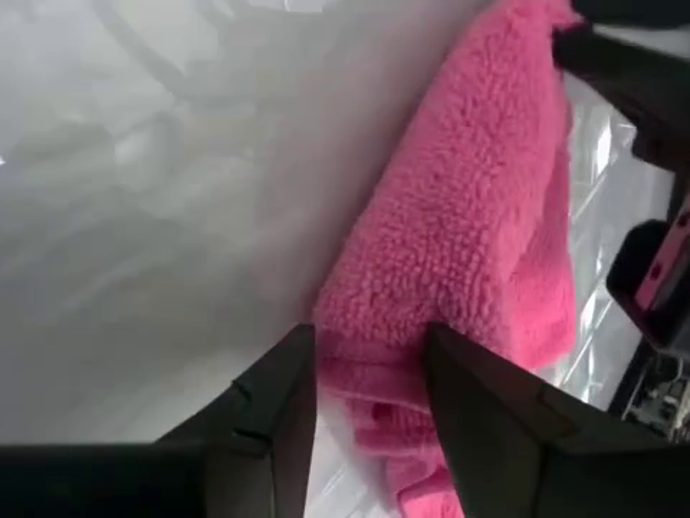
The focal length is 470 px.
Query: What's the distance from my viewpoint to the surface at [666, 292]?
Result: 18 cm
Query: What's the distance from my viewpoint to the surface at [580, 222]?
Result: 28 cm
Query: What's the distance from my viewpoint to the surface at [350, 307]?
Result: 11 cm
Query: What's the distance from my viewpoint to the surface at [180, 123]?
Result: 8 cm
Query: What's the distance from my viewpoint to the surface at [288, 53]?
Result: 10 cm
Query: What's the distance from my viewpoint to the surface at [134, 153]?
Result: 8 cm
